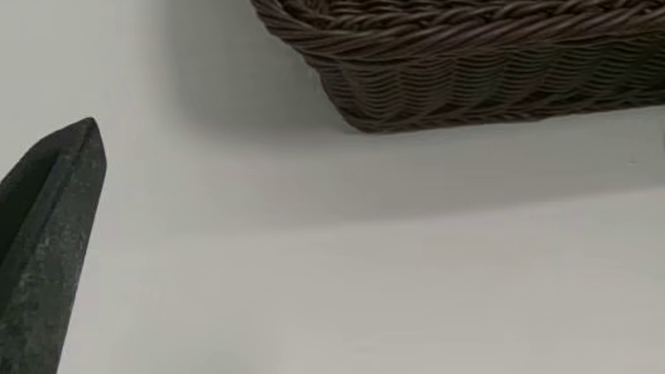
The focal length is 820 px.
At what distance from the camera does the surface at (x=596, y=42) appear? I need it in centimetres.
The surface at (x=596, y=42) sits about 31.1 centimetres away.
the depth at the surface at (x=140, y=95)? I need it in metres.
It's roughly 0.412 metres from the lens.
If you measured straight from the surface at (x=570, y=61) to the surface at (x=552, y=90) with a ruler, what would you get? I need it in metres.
Roughly 0.032 metres.
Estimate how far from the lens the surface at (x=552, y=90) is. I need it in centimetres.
Its depth is about 37.1 centimetres.
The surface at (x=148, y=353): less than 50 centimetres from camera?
yes
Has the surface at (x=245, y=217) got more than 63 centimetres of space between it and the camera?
no
